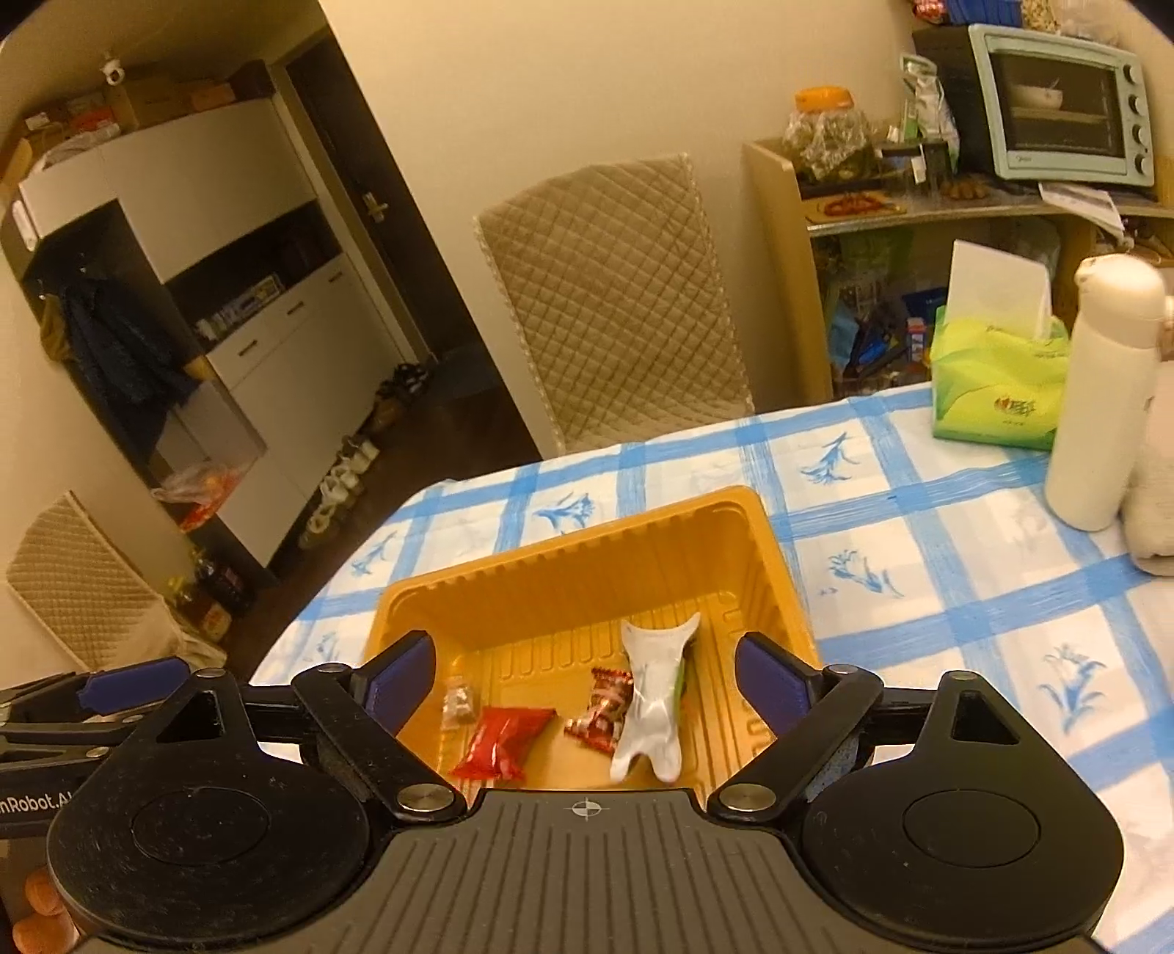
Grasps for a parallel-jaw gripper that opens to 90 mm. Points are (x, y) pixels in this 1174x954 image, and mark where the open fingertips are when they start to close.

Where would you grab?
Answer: [[580, 702], [704, 700]]

